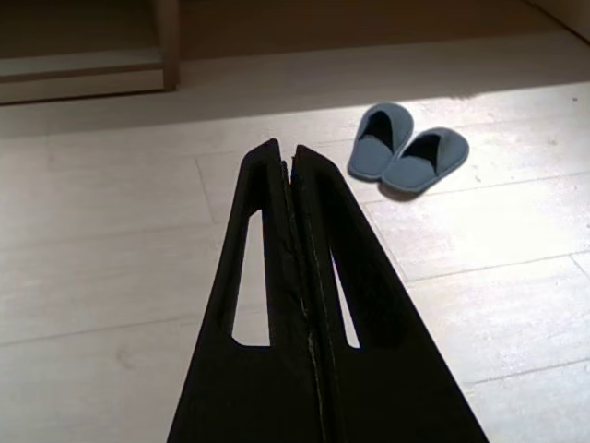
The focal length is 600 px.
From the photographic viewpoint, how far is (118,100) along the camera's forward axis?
1.314 m

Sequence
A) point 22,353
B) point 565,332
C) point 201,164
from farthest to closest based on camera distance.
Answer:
point 201,164 > point 565,332 > point 22,353

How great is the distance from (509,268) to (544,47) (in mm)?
896

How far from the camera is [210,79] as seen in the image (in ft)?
4.634

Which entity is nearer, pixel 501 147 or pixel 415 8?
pixel 501 147

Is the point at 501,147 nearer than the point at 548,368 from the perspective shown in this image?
No

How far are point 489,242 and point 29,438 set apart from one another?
0.808m

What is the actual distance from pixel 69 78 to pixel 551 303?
1044mm

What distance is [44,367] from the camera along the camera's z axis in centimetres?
81.6

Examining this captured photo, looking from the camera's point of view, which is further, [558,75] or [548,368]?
[558,75]

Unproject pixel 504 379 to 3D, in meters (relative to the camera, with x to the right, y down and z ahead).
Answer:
(0.298, 0.225, 0.897)

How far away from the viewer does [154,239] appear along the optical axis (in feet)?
3.334

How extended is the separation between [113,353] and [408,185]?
639 millimetres

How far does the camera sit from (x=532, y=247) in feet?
3.632

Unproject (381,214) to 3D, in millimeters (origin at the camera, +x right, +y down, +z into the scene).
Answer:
(156, -15, 1125)

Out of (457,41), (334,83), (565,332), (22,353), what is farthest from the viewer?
(457,41)

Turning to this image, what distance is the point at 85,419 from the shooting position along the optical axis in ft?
2.532

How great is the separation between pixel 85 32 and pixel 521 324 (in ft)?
3.682

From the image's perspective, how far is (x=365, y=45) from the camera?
160.9 cm

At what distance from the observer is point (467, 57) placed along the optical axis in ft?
5.264

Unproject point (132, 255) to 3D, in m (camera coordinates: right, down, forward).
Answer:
(-0.274, 0.055, 0.982)

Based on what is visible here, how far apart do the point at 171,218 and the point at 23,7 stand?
0.805m

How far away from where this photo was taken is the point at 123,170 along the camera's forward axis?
113.8 centimetres
